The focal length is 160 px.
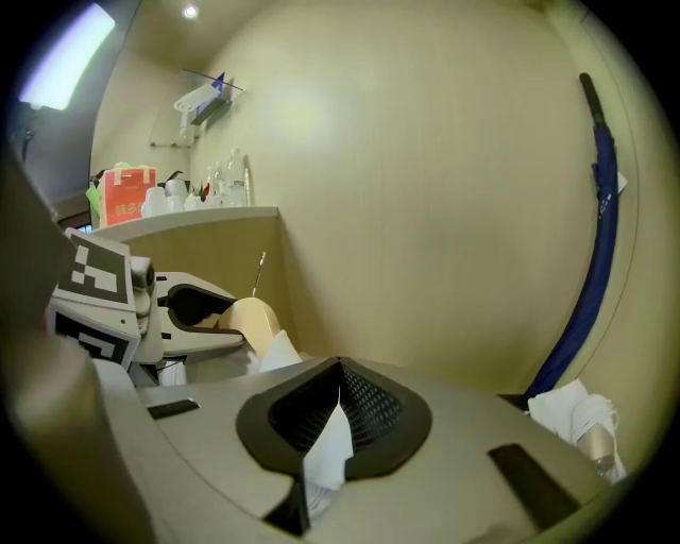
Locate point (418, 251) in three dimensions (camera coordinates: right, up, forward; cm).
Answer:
(16.1, 4.6, 32.3)

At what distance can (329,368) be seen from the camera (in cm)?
9.4

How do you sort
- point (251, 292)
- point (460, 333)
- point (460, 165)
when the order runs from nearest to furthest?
point (460, 165) < point (460, 333) < point (251, 292)

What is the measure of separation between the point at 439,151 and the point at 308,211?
33.2 cm

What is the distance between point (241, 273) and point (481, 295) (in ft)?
1.873

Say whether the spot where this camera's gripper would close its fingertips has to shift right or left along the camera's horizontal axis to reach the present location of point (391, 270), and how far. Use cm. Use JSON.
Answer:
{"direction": "right", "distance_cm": 12.0}

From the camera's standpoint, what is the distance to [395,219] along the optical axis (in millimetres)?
323

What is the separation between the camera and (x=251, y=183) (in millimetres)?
453

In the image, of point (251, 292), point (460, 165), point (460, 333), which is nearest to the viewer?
point (460, 165)

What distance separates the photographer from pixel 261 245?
1.364 feet

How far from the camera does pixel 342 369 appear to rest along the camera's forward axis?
98 mm

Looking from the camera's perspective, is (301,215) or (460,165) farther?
(301,215)

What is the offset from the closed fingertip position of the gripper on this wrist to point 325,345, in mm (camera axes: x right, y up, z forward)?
(-54, -208, 435)

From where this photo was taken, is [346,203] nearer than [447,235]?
No

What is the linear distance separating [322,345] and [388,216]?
476 mm

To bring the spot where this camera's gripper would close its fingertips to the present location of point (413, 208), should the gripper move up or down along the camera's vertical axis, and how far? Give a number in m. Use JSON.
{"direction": "up", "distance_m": 0.184}

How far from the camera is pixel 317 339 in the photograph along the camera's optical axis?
54.6 centimetres

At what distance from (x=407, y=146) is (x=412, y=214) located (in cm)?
14.2

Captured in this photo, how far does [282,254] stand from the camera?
0.485 meters

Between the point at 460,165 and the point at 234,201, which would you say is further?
the point at 234,201

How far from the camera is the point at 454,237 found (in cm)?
28.3

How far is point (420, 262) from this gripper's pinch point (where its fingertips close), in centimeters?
29.2

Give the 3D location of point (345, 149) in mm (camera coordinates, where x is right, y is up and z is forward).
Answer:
(7, 281, 312)

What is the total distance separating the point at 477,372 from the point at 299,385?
530 mm

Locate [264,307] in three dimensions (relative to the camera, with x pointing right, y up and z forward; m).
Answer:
(-0.090, -0.040, 0.171)

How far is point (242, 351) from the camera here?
0.153 meters

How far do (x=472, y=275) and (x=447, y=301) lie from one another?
7.8cm
